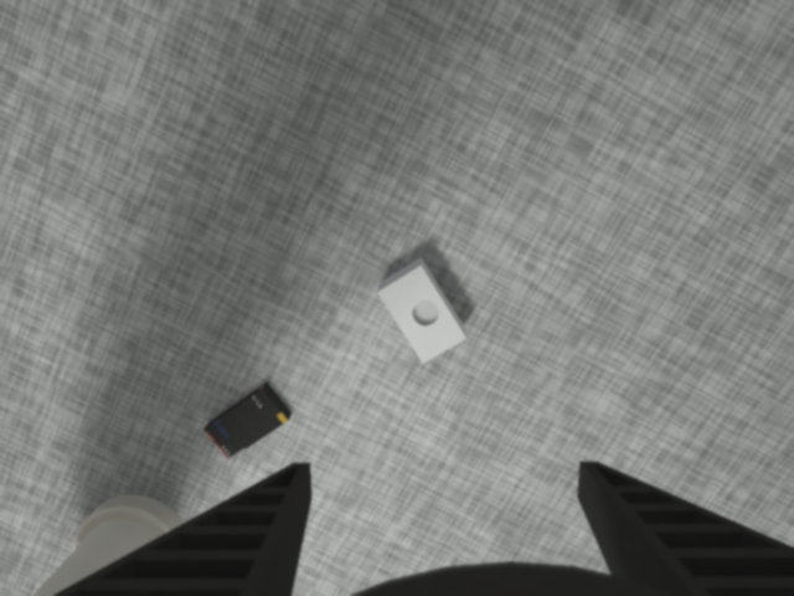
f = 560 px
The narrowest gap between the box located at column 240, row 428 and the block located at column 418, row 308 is 12 cm.
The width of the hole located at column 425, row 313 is 2 cm.
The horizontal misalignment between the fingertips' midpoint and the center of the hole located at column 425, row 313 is 3 cm.
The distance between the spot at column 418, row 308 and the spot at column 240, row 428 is 17 cm.
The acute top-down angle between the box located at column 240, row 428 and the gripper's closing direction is 35 deg.
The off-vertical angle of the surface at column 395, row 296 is 90 deg.
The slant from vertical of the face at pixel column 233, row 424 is 90 deg.
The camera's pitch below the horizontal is 77 deg.
